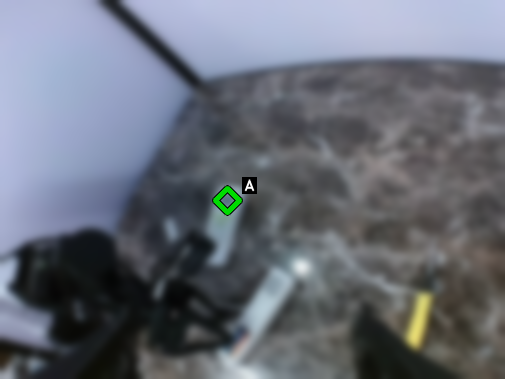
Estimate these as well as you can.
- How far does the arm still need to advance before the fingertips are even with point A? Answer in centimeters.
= 34.4
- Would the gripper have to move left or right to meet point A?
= left
